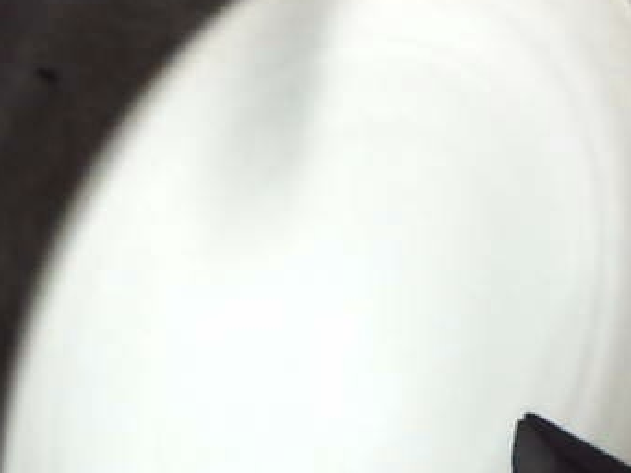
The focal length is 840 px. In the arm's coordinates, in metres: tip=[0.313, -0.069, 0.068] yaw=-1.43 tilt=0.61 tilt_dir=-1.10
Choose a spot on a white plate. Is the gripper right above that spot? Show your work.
White plate: at (386, 222)
Spot straight below the gripper: (80, 360)
Gap right in the image ≈ 0.084 m
Gap up in the image ≈ 0.019 m
Image right, in the arm's axes = (cos(yaw), sin(yaw)) = (cos(-1.43), sin(-1.43)) = (0.140, -0.990)
Image up, in the arm's axes = (-sin(yaw), cos(yaw)) = (0.990, 0.140)
Move = gap right · image right + gap up · image up = 0.084 · (0.140, -0.990) + 0.019 · (0.990, 0.140) = (0.031, -0.081) m
New position = tip + move = (0.313, -0.069) + (0.031, -0.081) = (0.344, -0.150) m
Distance to move = √(0.031² + (-0.081)²) = 0.087 m
Lined up (within 0.02 m)? 0.087 ≥ 0.02, so no
